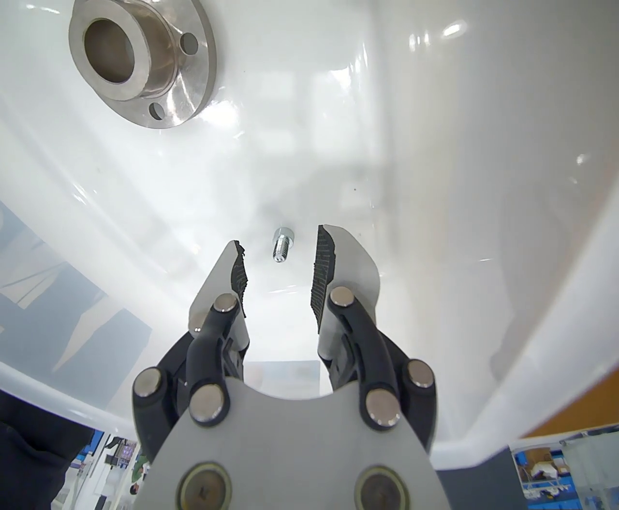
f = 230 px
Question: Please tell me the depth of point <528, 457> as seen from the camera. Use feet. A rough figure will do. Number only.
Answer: 12

